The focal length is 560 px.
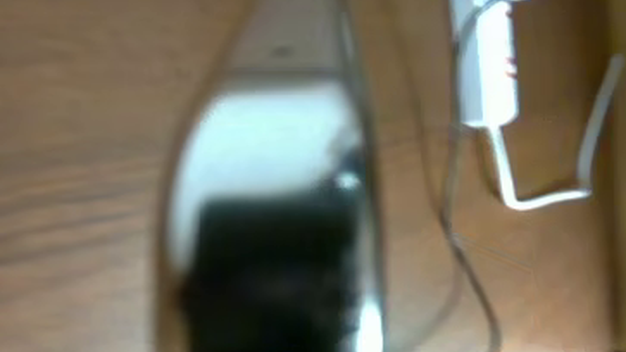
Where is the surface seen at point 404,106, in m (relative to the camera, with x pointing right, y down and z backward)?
(0.072, -0.054, -0.446)

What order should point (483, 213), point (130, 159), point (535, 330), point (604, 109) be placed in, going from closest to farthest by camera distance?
point (130, 159) < point (483, 213) < point (535, 330) < point (604, 109)

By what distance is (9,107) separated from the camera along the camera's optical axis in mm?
245

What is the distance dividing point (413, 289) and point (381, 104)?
0.151 m

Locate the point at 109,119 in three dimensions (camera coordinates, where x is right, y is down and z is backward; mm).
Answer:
(-100, -27, -276)

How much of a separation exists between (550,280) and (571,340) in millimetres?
111

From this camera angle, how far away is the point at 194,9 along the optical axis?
0.313 metres

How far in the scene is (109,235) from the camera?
274 millimetres

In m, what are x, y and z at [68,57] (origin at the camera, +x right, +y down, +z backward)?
(-0.114, -0.055, -0.264)

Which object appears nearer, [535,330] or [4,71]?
[4,71]

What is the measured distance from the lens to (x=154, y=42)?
0.296 metres

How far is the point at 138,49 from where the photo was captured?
0.290 metres

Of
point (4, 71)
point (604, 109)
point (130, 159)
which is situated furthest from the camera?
point (604, 109)

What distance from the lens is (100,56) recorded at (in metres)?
0.275

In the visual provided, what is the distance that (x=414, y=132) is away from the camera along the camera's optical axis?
455mm

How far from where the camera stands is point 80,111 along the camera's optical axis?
0.267 m

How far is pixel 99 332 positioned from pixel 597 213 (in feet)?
2.266

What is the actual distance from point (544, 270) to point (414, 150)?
11.30 inches

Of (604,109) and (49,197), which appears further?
(604,109)

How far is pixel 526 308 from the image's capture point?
0.604 meters

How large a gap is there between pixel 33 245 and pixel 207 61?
135 mm

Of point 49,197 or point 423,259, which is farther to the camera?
point 423,259

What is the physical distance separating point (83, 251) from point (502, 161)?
1.334 ft
